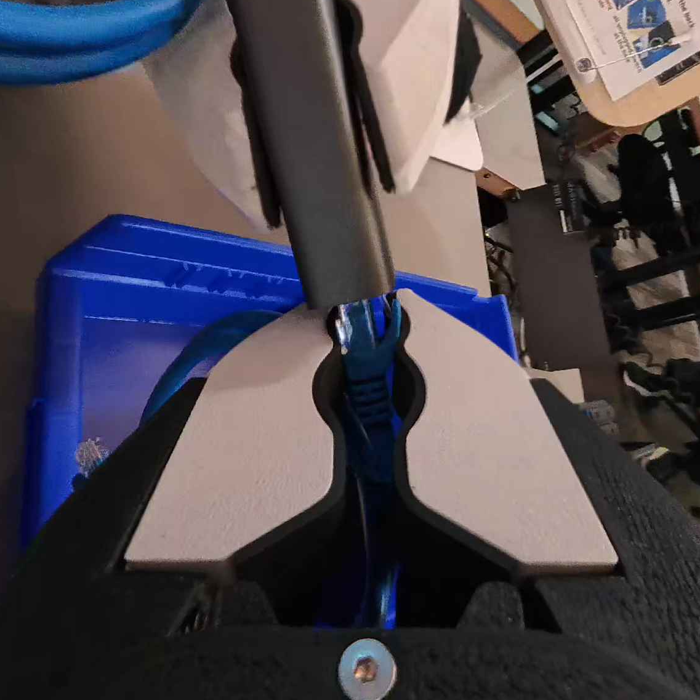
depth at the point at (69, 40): 8.1 cm
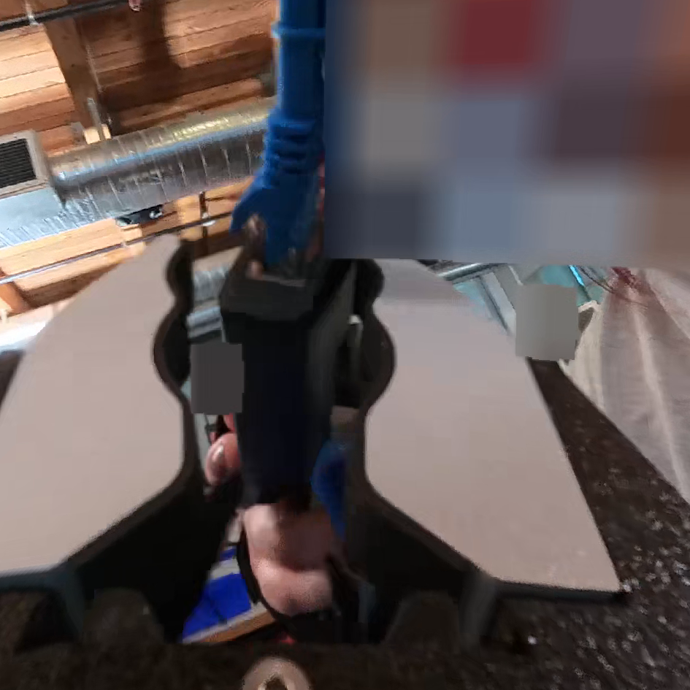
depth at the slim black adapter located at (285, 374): 11.5 cm
